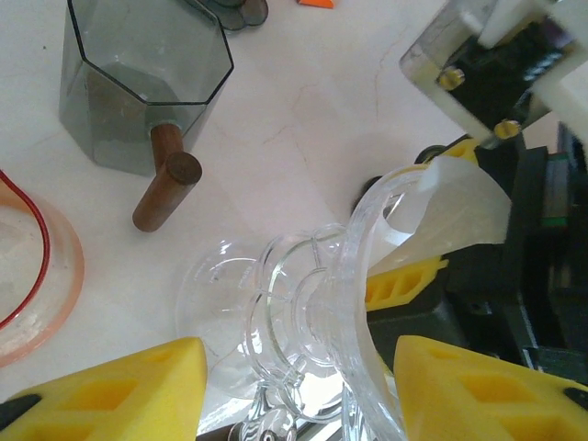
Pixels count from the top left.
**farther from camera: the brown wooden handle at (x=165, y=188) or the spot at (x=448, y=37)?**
the brown wooden handle at (x=165, y=188)

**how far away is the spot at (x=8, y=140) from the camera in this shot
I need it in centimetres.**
around 22.4 centimetres

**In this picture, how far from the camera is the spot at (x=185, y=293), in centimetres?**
around 25.9 centimetres

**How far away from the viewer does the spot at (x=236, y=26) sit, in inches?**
around 12.9 inches

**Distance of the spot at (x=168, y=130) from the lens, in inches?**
around 7.8 inches

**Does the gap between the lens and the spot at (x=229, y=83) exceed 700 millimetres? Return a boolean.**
false

